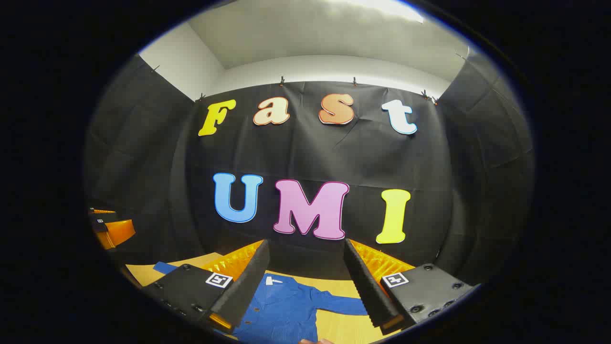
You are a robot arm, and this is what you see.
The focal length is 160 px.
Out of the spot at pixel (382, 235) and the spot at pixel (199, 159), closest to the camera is the spot at pixel (382, 235).
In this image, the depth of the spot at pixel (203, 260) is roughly 659mm.
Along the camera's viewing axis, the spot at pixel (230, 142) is 845mm out.
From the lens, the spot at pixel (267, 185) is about 778mm away.
